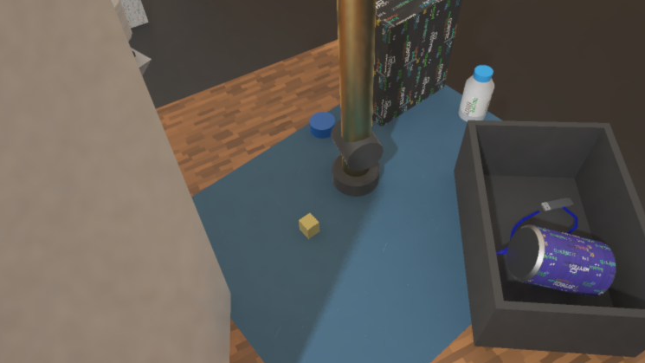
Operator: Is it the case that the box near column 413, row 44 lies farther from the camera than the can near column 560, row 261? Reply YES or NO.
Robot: YES.
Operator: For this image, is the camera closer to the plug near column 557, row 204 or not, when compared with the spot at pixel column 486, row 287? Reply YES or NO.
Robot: NO.
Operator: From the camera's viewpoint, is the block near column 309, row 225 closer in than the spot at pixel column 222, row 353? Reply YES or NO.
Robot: NO.
